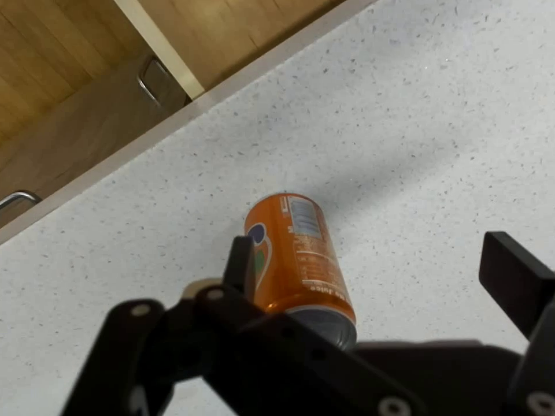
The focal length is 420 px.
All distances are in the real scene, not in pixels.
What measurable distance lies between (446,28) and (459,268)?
0.198 metres

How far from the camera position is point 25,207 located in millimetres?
413

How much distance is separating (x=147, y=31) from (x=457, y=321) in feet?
1.162

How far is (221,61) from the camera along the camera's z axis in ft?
1.259

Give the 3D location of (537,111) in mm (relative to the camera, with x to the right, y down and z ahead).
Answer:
(170, -63, 271)

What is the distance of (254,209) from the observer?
0.940 feet

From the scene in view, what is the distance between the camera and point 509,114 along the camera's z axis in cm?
27.1

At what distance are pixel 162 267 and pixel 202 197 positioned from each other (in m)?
0.070

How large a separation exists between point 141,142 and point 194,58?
0.295 feet

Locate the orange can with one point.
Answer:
(302, 260)

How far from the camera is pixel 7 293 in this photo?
0.315 metres

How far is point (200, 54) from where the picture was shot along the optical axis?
35.0 centimetres

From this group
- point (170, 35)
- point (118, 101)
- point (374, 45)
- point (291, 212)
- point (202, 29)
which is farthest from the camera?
point (118, 101)

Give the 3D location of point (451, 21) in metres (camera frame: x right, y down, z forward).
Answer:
(0.097, -0.105, 0.233)

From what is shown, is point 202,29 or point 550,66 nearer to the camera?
point 550,66

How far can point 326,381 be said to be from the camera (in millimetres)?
75

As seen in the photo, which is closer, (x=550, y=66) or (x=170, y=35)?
(x=550, y=66)

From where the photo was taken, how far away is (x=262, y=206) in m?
0.280
